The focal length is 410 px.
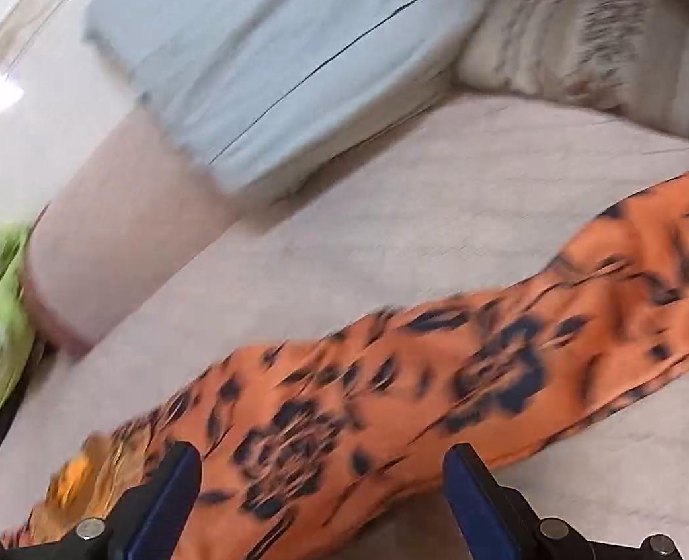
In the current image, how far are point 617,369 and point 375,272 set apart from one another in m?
0.184

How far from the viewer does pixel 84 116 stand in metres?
0.674

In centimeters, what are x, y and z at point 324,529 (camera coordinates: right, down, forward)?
(-0.8, 11.3, 15.9)

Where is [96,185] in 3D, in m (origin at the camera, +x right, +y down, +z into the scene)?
(-0.373, -0.158, 0.529)

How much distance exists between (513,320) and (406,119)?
0.985 ft

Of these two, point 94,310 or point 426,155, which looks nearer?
point 426,155

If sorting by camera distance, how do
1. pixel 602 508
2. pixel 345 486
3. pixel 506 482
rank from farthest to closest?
pixel 345 486 > pixel 506 482 > pixel 602 508

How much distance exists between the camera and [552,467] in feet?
0.497

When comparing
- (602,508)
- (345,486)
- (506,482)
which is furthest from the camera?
(345,486)

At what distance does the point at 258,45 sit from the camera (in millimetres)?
361

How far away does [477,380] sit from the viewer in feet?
0.595

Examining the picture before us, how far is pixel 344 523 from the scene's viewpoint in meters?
0.152

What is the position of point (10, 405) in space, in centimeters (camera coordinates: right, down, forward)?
(-69.6, 23.7, 60.7)

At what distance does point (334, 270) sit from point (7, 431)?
818 mm

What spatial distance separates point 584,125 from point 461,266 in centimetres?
17.1

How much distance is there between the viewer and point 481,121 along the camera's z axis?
0.352 meters

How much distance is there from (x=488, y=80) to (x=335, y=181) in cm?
19.4

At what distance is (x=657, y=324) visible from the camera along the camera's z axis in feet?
0.506

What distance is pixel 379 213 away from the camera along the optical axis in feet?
1.128

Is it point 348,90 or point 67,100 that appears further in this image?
point 67,100

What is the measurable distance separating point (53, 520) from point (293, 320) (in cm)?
37.2

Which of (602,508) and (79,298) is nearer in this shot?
(602,508)

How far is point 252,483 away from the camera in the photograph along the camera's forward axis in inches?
8.79
